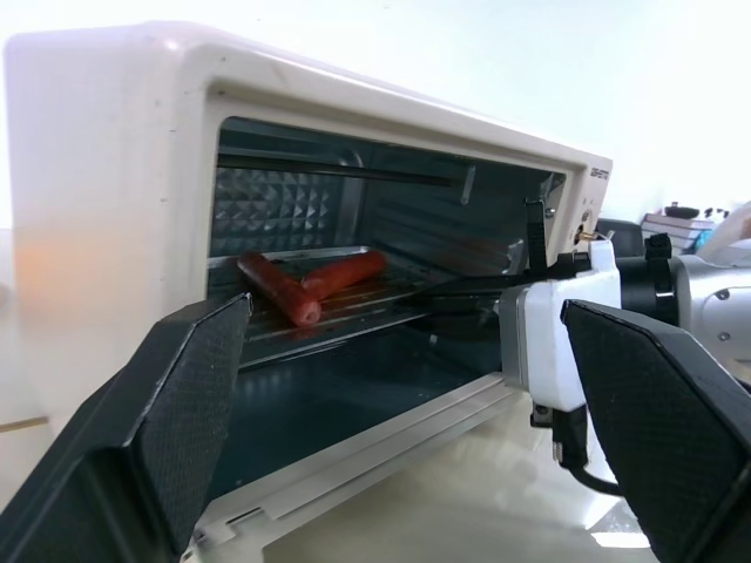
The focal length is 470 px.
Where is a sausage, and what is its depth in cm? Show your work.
Position in the image: (275, 284)
Opposite edges: (269, 298), (290, 277)
Apparent size = sqrt((290 - 269)^2 + (298 - 277)^2) = 30 px
True size: about 2.4 cm
Depth = focal length * true size / apparent size = 470 * 2.4 / 30 = 37.6 cm
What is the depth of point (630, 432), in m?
0.077
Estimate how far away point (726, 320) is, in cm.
20.0
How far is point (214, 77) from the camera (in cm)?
12.4
